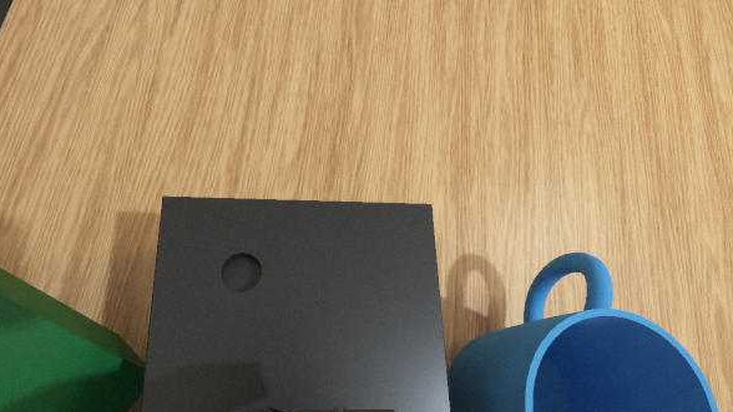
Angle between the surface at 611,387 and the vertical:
3°
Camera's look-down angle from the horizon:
67°
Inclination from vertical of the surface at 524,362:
0°
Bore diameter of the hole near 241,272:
1.6cm
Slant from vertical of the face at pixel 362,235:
90°
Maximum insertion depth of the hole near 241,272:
0.8cm
